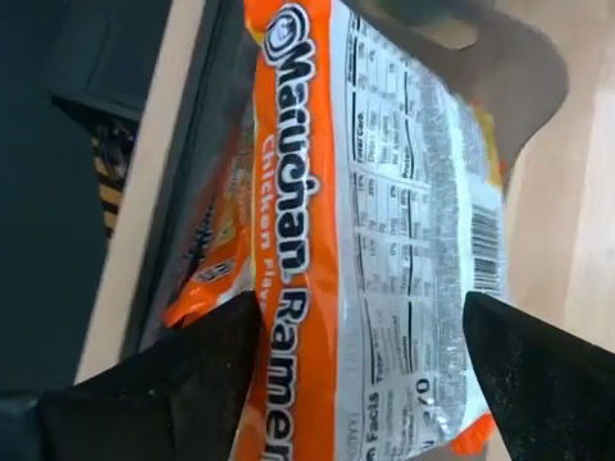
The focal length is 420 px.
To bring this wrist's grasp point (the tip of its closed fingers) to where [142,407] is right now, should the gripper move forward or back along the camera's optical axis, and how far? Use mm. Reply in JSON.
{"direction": "back", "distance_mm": 56}

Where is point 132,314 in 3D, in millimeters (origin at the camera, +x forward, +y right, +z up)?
(205, -86, -41)

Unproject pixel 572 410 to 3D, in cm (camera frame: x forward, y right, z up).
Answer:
(6.5, 4.3, -2.9)

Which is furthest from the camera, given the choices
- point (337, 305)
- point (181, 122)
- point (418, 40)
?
point (418, 40)

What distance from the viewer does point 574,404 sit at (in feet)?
0.210

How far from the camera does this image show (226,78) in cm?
21.5

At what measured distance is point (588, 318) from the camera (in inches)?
10.78

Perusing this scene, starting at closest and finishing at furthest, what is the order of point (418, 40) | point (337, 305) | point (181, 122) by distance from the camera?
point (337, 305) → point (181, 122) → point (418, 40)

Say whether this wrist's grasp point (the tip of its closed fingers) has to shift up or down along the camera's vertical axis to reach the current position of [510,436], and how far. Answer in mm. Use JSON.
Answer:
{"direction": "down", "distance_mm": 22}

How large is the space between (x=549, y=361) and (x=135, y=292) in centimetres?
18.7

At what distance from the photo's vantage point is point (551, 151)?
0.908 feet

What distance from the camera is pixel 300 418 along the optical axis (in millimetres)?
90

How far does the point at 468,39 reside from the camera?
0.269 m

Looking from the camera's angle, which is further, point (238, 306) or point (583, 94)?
point (583, 94)

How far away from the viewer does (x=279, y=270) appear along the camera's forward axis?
3.82 inches

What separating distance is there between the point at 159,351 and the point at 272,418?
35 millimetres

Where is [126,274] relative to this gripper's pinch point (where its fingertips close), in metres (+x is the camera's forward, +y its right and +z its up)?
(0.100, -0.104, -0.002)

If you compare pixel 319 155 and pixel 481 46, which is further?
pixel 481 46

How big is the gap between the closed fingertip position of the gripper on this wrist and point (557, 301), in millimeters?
224

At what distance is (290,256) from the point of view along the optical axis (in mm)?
96

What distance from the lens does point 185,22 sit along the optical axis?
0.223 meters

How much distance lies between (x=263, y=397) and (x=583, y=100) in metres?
0.309

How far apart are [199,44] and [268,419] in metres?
0.196

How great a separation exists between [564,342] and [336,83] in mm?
76

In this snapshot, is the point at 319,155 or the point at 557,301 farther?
the point at 557,301

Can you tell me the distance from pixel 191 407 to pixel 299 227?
45mm

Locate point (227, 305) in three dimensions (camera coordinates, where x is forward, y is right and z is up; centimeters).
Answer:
(9.5, -1.8, -1.7)
